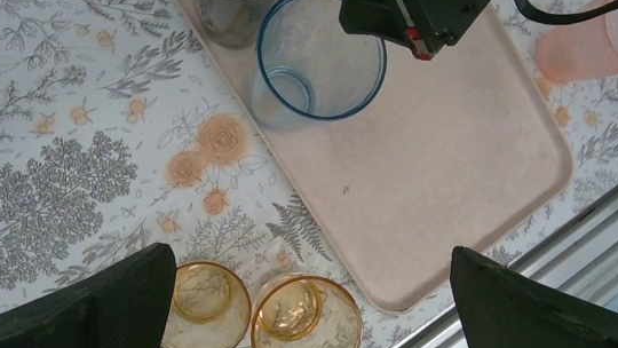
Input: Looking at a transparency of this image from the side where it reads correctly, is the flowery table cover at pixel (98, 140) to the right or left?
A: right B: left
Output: B: left
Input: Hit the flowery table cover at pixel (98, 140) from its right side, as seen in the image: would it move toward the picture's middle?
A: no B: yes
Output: A: no
